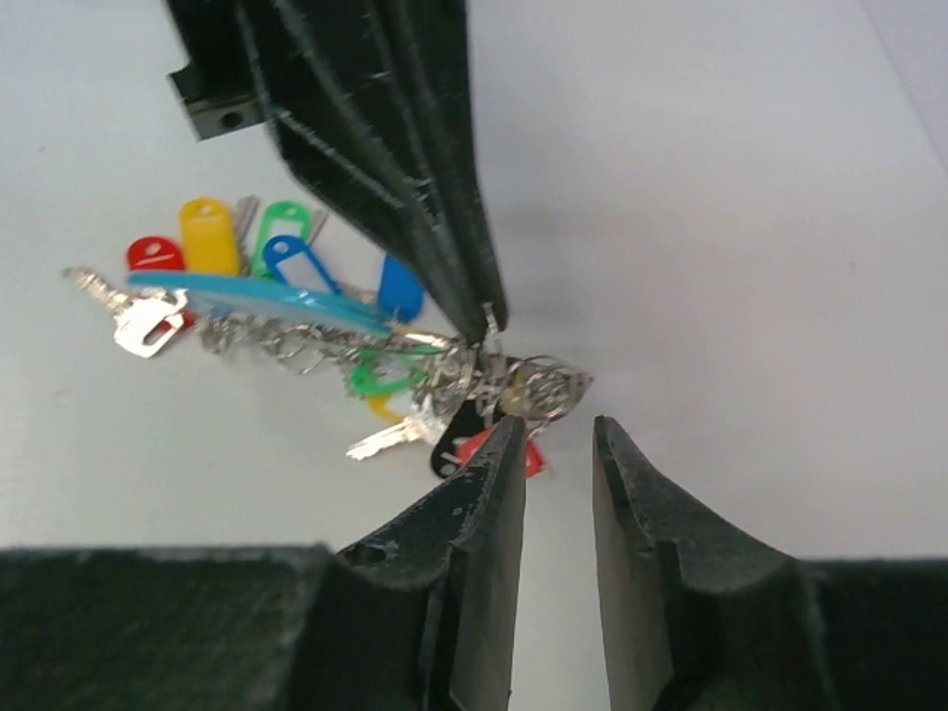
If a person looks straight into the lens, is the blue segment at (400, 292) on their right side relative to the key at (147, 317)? no
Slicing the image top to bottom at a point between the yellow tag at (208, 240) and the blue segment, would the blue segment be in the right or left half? right
